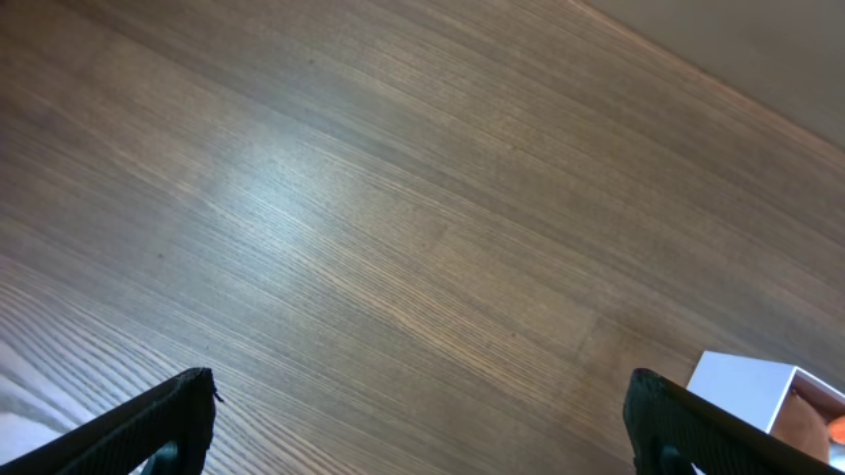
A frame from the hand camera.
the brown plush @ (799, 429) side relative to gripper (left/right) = right
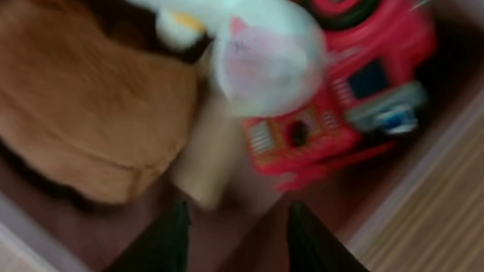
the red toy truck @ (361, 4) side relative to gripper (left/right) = right
